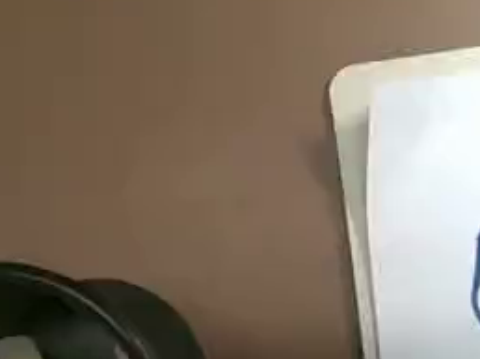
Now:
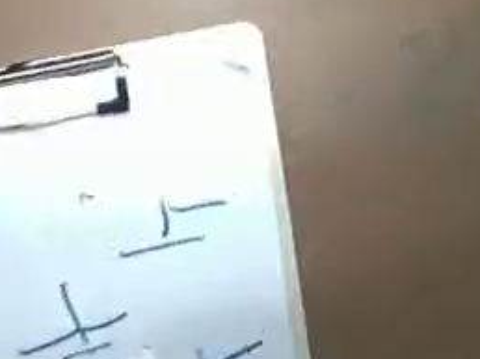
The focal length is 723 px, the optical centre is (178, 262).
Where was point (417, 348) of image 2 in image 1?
out of view
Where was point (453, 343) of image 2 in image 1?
out of view
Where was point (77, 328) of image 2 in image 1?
out of view
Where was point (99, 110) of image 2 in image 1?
out of view
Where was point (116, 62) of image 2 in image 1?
out of view
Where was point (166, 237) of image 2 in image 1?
out of view
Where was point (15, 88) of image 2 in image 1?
out of view
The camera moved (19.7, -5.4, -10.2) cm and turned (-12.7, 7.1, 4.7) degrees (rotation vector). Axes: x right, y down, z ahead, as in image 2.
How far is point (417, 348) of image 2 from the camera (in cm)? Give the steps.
Same point in image 1: out of view, so can't triangulate
Depth ≈ 35.5 cm
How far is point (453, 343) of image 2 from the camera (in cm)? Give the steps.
Same point in image 1: out of view, so can't triangulate
Depth ≈ 35.4 cm
